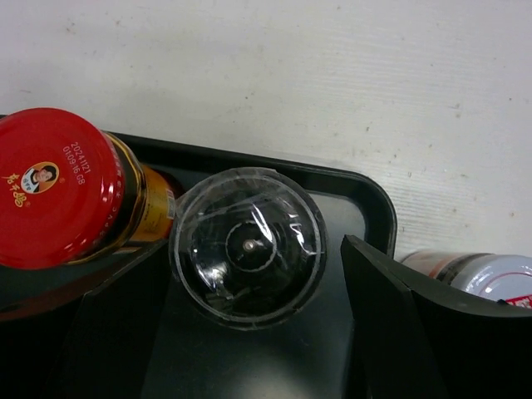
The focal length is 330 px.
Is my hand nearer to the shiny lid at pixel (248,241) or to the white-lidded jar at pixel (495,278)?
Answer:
The closer one is the shiny lid.
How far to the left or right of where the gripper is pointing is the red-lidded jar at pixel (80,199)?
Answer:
I'd say 68 mm to the left.
